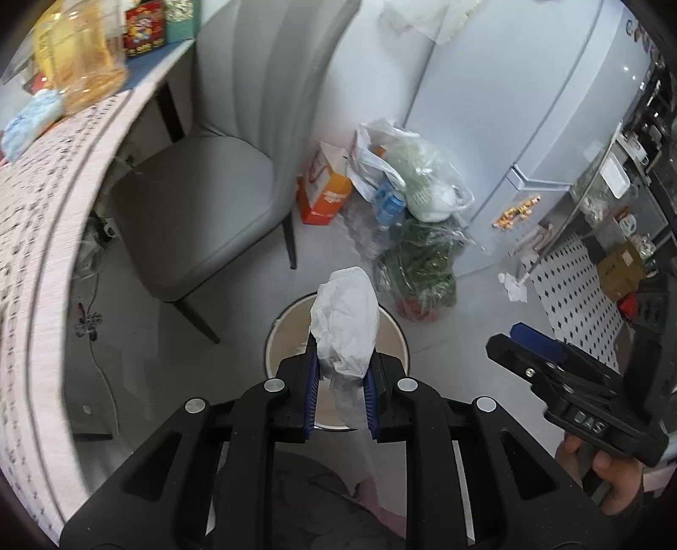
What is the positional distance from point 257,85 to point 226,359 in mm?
790

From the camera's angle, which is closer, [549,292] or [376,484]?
[376,484]

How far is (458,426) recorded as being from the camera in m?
0.060

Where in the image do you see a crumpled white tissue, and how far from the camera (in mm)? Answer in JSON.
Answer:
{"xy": [345, 322], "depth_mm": 102}

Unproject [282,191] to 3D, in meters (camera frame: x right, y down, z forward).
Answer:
(-0.110, -0.160, 0.498)

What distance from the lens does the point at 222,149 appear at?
0.574 m

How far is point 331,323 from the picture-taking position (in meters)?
0.102

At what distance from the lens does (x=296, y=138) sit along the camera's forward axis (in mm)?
395

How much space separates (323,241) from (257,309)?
0.367 m

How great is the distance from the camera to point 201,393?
0.683 meters

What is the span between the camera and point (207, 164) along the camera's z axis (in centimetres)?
54.0

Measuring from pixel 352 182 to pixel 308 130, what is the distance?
0.473 m

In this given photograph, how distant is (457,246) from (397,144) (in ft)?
1.178

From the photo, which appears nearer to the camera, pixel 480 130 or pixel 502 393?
pixel 480 130

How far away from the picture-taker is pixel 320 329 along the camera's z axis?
0.338ft

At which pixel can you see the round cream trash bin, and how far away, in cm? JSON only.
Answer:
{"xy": [292, 334], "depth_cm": 47.4}

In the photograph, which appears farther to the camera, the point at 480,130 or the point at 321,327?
the point at 480,130

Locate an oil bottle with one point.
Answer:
[87, 55]

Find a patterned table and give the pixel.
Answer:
[38,237]

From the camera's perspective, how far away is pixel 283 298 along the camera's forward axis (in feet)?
2.892

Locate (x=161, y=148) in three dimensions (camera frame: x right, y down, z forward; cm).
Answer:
(-60.8, -42.5, 67.3)
